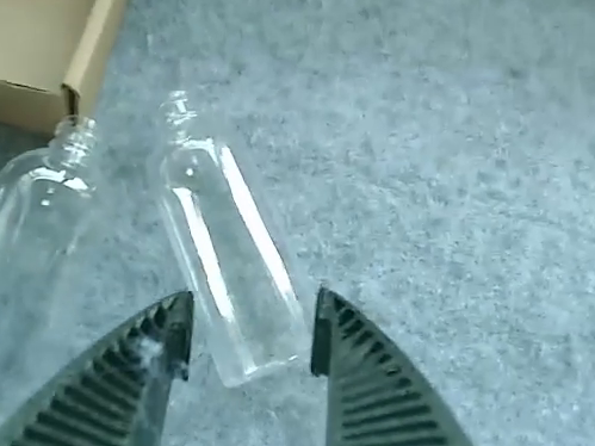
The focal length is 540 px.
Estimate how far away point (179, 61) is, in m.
0.245
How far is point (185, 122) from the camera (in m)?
0.235
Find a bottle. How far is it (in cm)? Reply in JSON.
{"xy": [233, 261], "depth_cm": 21.7}
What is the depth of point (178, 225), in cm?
21.7
